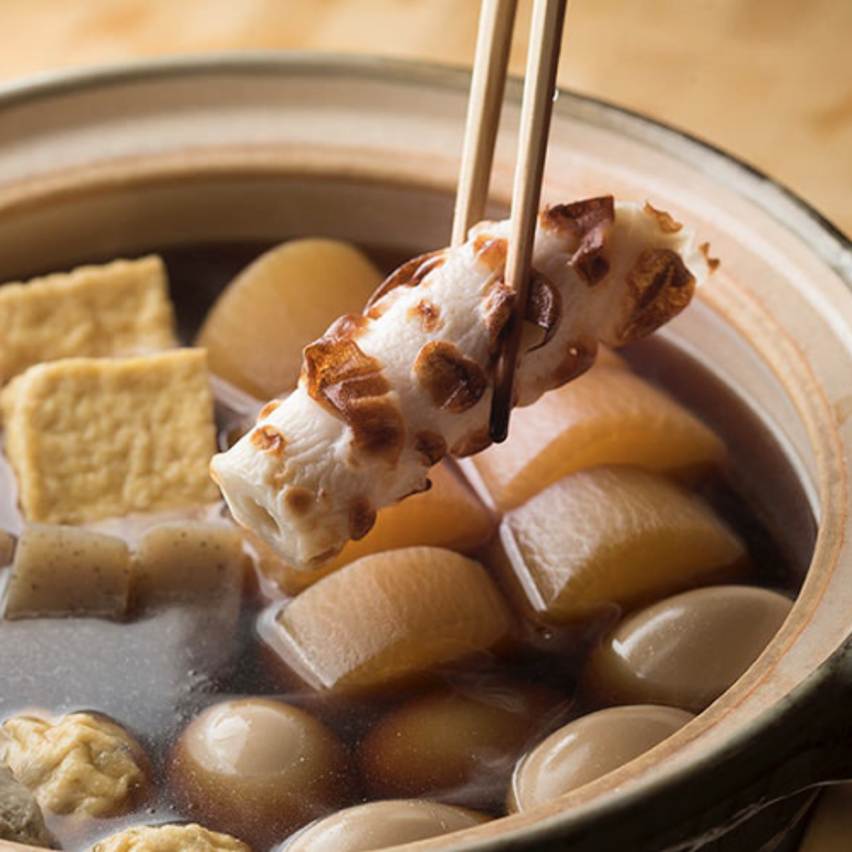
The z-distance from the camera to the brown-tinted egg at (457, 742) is 21.3 in.
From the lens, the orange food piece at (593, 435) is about 23.8 in away.
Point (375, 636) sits 21.9 in from the camera.
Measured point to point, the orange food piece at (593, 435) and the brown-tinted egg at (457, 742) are 4.1 in apart.
